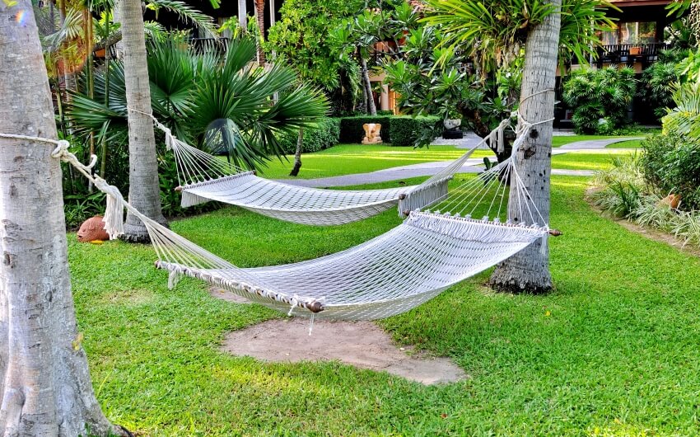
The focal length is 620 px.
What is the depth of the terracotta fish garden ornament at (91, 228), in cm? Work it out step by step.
Edges: (76, 236), (109, 236)
True size ≈ 28.1 cm
Apparent size = 109 - 76 = 33 px
Depth = focal length × true size / apparent size = 620 × 28.1 / 33 = 527.9 cm
